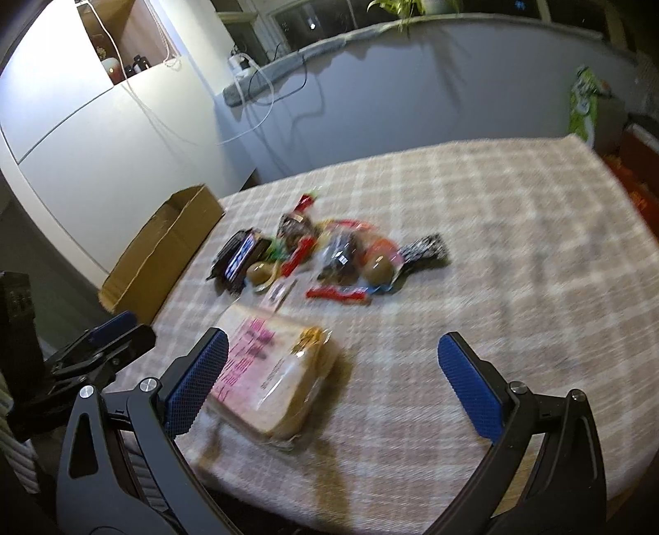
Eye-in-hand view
Is the spot at (127, 305) or is the spot at (539, 197) the farther one from the camera? Reply in plain English. The spot at (127, 305) is further.
closest to cam between the spot at (279, 166) and the spot at (252, 299)? Reply in plain English. Going with the spot at (252, 299).
If I'm looking through this camera, how far away is the spot at (443, 58)? I need it in mm. Reply in plain English. Close to 460 mm.
How far would I have to move to get from the spot at (443, 58) to the spot at (127, 305) in a straight line? I need it in mm. Reply in plain English. The distance is about 852 mm.
Depth reading at the spot at (190, 369)? I need it in mm. Reply in plain English. Close to 74 mm.
